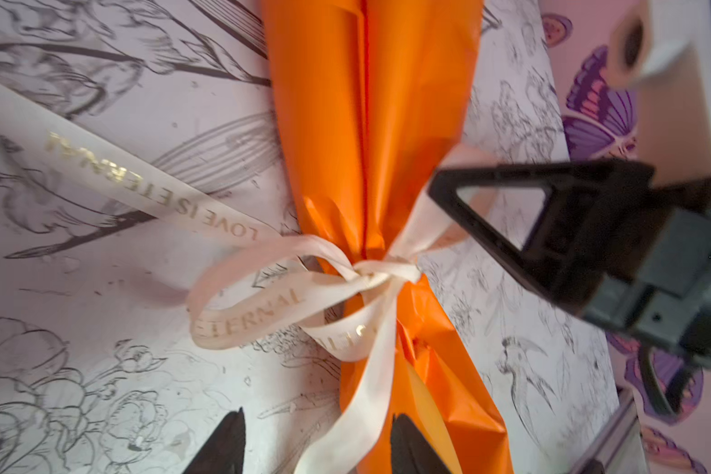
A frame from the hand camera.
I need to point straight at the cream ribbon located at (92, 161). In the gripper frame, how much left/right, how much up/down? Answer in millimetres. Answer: Move the gripper 116mm left and 57mm up.
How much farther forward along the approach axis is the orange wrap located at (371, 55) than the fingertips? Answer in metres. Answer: 0.138m forward.
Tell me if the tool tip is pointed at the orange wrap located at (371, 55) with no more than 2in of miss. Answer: No
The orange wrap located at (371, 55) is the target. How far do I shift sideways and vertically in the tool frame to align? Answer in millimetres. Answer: Shift 34mm right and 105mm up.
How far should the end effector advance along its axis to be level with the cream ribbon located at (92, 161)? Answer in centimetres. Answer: Estimated 10.6cm.
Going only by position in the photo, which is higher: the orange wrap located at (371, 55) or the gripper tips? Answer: The orange wrap located at (371, 55) is higher in the photo.
